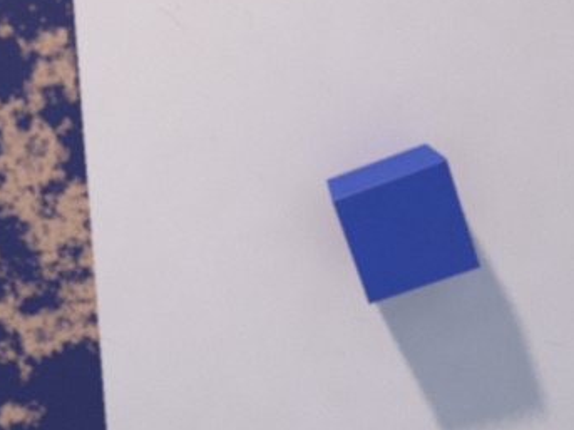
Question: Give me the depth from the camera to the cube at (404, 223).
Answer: around 0.348 metres

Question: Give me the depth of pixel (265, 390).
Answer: around 0.426 metres

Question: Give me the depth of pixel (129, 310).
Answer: around 0.416 metres

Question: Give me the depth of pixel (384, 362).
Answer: around 0.422 metres

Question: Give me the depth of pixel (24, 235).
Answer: around 0.407 metres

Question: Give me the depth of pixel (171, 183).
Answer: around 0.399 metres

